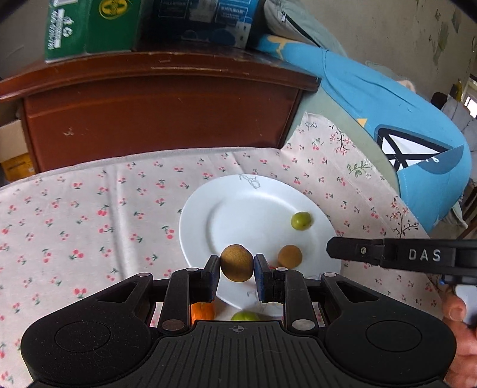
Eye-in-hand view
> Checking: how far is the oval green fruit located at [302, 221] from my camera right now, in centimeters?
About 27.6 centimeters.
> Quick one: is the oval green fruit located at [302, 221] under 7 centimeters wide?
Yep.
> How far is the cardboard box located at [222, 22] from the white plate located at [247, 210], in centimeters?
Estimated: 41.6 centimeters.
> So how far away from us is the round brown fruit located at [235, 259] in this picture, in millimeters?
142 millimeters, roughly.
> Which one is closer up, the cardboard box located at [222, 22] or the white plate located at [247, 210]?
That's the white plate.
